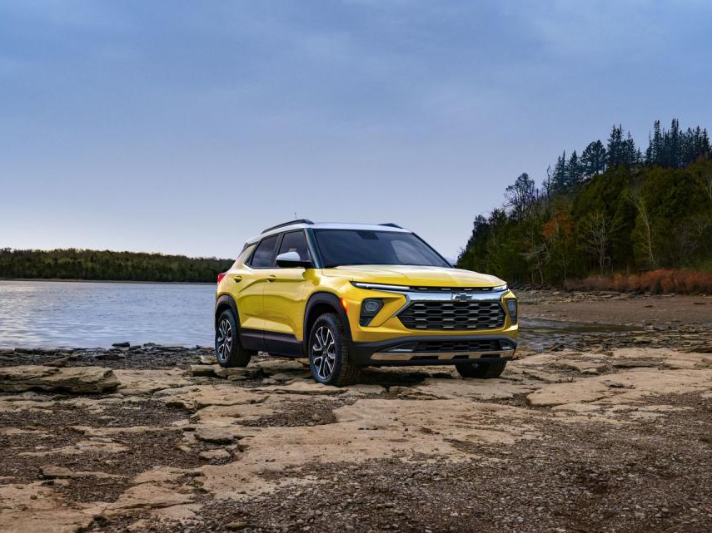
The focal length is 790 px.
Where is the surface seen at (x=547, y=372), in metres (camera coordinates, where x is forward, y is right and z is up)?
(10.87, 2.64, -1.47)

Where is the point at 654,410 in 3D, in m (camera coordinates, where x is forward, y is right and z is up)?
(7.46, 2.82, -1.36)

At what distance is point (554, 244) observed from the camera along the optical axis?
78.4 metres

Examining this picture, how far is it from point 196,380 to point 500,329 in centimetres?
387

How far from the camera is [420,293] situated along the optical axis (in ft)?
28.6

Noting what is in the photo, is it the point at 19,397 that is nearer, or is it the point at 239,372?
the point at 19,397

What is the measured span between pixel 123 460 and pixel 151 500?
1133 mm

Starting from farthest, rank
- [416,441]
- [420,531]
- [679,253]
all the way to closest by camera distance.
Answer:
[679,253] > [416,441] > [420,531]

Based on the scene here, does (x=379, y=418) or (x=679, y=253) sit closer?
(x=379, y=418)

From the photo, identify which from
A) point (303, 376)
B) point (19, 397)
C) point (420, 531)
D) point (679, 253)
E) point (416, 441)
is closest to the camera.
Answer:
point (420, 531)

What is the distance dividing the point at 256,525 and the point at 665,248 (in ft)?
226

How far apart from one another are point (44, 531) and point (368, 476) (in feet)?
6.03

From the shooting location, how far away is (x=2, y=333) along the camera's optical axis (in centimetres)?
2562

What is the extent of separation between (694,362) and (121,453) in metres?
9.14

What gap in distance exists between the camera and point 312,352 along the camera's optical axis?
9453 millimetres

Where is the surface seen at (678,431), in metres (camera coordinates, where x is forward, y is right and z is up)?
(6.40, 2.62, -1.34)

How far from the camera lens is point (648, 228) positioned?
68.9m

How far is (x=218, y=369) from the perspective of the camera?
34.6 ft

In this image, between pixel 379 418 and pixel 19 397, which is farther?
pixel 19 397

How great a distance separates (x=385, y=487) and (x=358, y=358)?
417 centimetres

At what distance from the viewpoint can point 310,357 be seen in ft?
31.2

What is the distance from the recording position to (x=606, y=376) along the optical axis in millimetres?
10186

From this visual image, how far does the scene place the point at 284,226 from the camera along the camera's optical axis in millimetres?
10954
